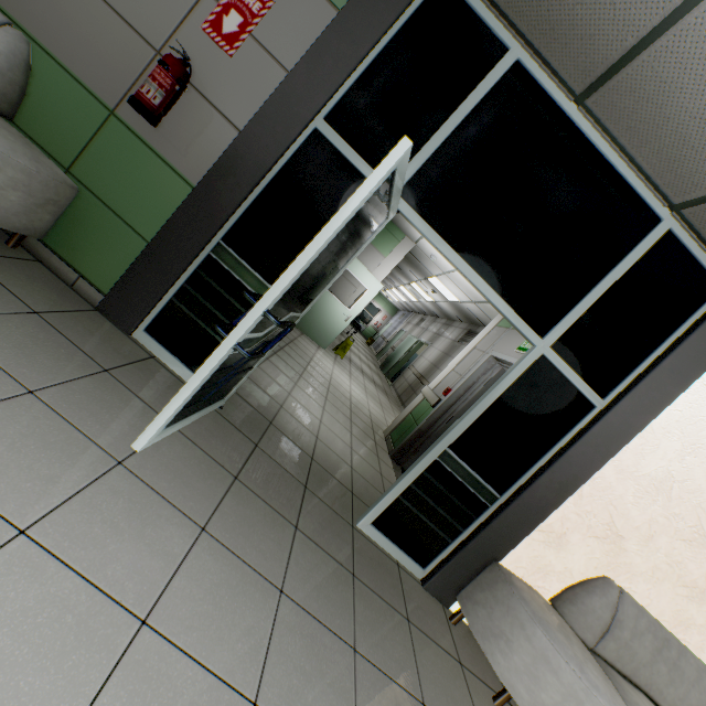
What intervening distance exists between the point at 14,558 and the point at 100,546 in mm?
253

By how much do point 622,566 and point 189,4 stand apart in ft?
17.1

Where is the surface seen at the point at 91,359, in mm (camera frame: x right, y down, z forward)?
(-1538, 36, 2072)

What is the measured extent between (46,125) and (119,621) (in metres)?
3.02

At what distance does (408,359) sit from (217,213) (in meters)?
12.4

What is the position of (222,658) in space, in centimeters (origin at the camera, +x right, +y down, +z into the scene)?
(-48, 113, 131)

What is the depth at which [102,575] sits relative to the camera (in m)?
1.23

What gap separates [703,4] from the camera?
156 centimetres

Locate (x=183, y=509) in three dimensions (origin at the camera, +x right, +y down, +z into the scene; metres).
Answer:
(-0.82, 0.76, 1.71)

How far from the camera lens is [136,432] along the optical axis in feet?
6.15

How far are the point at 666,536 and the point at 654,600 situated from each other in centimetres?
58

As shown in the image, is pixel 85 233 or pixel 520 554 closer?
pixel 85 233

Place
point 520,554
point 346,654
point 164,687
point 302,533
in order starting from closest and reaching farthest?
point 164,687, point 346,654, point 302,533, point 520,554

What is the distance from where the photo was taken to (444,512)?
287cm

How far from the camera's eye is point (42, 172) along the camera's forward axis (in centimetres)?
214

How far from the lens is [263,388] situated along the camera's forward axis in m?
3.69

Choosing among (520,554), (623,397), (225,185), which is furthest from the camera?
(520,554)

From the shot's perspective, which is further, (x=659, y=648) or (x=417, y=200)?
(x=659, y=648)

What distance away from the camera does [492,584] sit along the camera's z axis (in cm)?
266

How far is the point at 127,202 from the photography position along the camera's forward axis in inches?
97.2

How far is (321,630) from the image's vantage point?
1752mm

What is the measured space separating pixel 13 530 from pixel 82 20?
3.05 metres

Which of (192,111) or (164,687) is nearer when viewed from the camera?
(164,687)
